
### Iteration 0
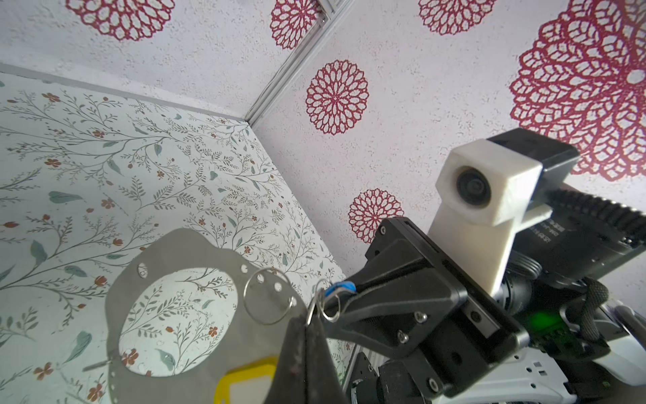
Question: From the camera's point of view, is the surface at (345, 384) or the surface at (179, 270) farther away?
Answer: My answer is the surface at (345, 384).

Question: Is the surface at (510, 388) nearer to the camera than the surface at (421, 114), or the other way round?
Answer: That would be the surface at (510, 388).

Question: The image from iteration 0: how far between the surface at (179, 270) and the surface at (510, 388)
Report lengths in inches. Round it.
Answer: It's about 21in.

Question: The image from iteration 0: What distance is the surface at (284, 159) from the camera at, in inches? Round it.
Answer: Estimated at 33in.


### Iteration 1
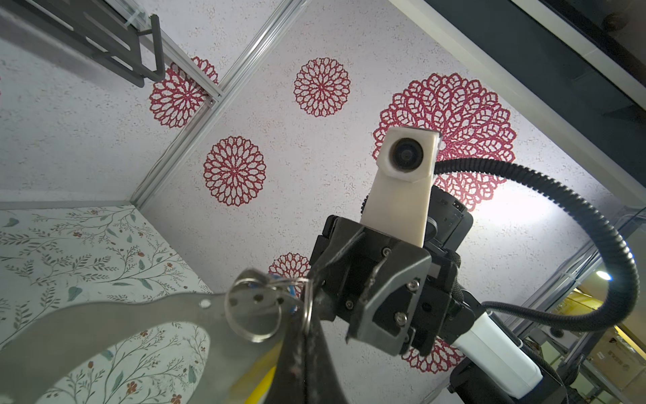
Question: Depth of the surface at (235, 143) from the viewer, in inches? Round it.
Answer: The camera is 28in from the surface at (235, 143).

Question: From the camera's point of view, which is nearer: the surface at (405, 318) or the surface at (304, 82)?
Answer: Going with the surface at (405, 318).

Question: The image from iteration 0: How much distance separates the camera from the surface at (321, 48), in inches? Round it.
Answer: Its depth is about 28in.

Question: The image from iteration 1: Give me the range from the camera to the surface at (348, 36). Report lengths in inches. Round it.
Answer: 26in, roughly.


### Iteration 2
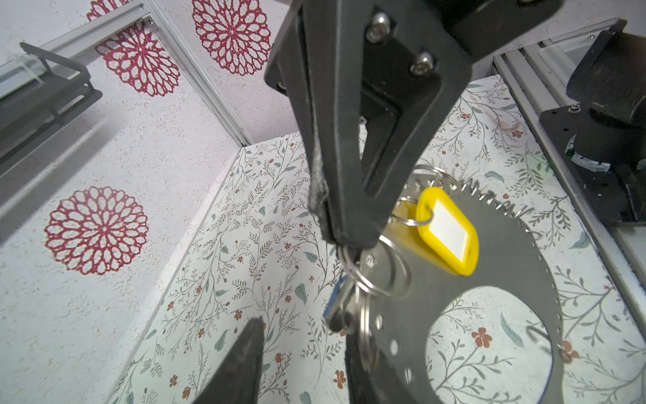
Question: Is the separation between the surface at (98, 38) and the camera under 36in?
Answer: yes

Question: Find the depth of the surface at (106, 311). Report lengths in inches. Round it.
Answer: About 18in.

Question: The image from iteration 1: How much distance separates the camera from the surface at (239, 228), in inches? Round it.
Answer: It's roughly 28in from the lens.

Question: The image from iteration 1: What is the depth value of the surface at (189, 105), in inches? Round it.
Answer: Roughly 26in.

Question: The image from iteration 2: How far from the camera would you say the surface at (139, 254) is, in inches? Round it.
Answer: The depth is 21in.

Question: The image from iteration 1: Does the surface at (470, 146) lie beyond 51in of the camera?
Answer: no

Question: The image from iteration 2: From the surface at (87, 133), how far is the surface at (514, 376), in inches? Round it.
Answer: Roughly 30in in a straight line.

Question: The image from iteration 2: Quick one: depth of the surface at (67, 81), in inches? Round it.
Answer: I'd say 16in.

